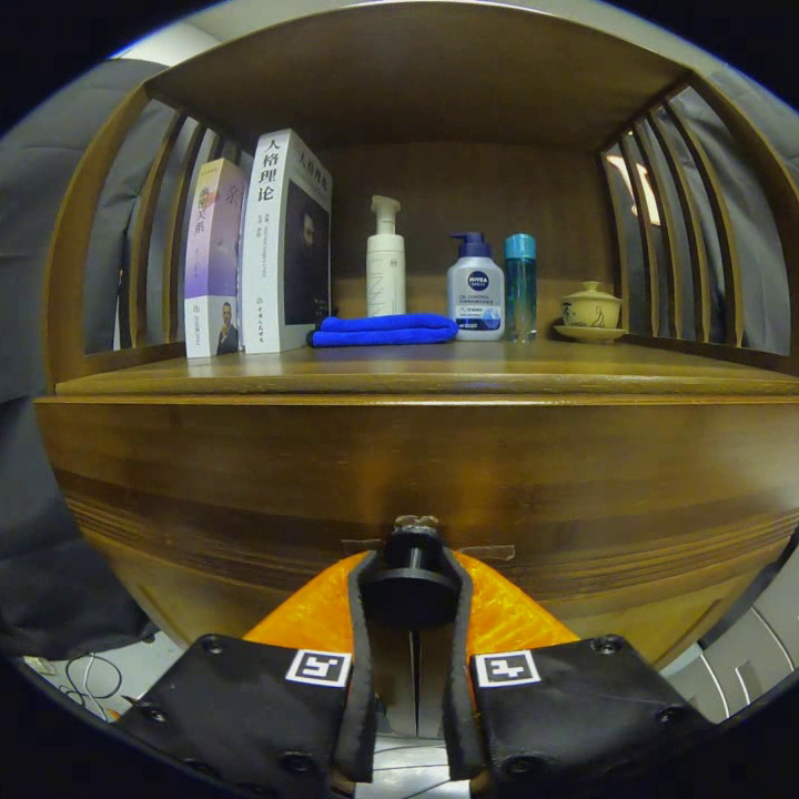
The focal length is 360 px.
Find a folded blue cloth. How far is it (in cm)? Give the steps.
Position in the image: (384, 330)
Endpoints: (313, 332), (457, 327)
Span in the image = sqrt((457 - 313)^2 + (332 - 327)^2) = 144 px
Actual span: about 13.3 cm
Depth = focal length * actual span / span in the image = 360 * 13.3 / 144 = 33.2 cm
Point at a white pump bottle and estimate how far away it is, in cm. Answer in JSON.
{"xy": [385, 261], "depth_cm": 35.7}
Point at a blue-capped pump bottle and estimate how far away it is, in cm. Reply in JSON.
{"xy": [475, 289], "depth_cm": 35.4}
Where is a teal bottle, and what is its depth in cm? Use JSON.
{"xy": [521, 286], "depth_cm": 36.9}
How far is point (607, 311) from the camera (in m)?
0.36
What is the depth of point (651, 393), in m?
0.14
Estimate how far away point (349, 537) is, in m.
0.17
